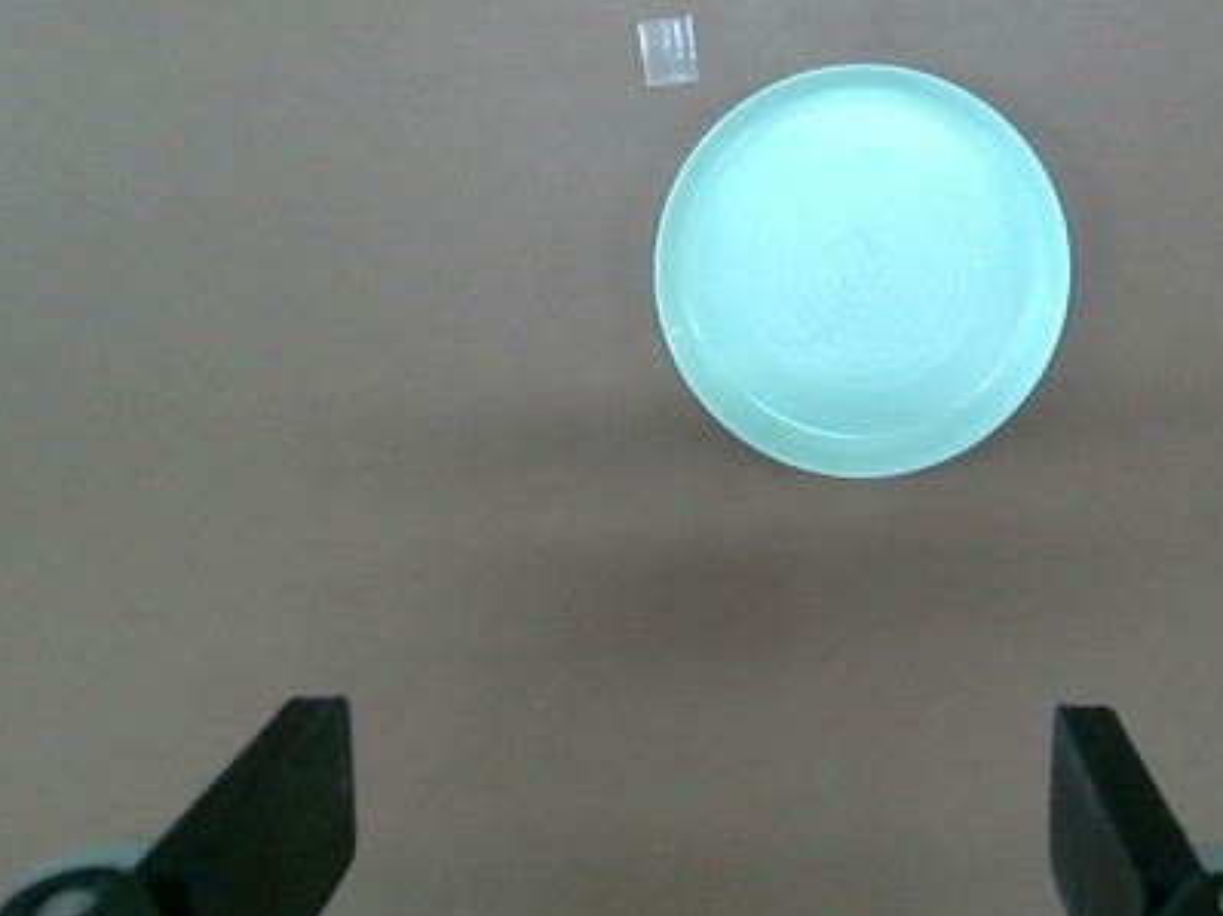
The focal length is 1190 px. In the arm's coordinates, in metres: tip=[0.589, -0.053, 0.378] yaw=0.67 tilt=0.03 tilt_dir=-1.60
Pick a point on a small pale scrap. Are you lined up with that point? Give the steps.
Small pale scrap: pixel (666, 41)
Going straight down, the gripper lands at: (777, 325)
Error right in the image ≈ -0.048 m
Error up in the image ≈ 0.129 m
Image right, in the arm's axes = (cos(yaw), sin(yaw)) = (cos(0.67), sin(0.67)) = (0.784, 0.621)
Image up, in the arm's axes = (-sin(yaw), cos(yaw)) = (-0.621, 0.784)
Move = error right * image right + error up * image up = -0.048 * (0.784, 0.621) + 0.129 * (-0.621, 0.784) = (-0.118, 0.071) m
Target = tip + move = (0.589, -0.053) + (-0.118, 0.071) = (0.471, 0.018) m
Length of the move = sqrt((-0.118)^2 + 0.071^2) = 0.138 m
Lined up (within 0.02 m)? 0.138 >= 0.02, so no
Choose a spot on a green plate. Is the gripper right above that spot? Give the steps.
Green plate: pixel (865, 255)
Going straight down, the gripper lands at: (777, 325)
Error right in the image ≈ 0.040 m
Error up in the image ≈ 0.032 m
Image right, in the arm's axes = (cos(yaw), sin(yaw)) = (cos(0.67), sin(0.67)) = (0.784, 0.621)
Image up, in the arm's axes = (-sin(yaw), cos(yaw)) = (-0.621, 0.784)
Move = error right * image right + error up * image up = 0.040 * (0.784, 0.621) + 0.032 * (-0.621, 0.784) = (0.011, 0.050) m
Target = tip + move = (0.589, -0.053) + (0.011, 0.050) = (0.600, -0.003) m
Length of the move = sqrt(0.011^2 + 0.050^2) = 0.051 m
Lined up (within 0.02 m)? 0.051 >= 0.02, so no
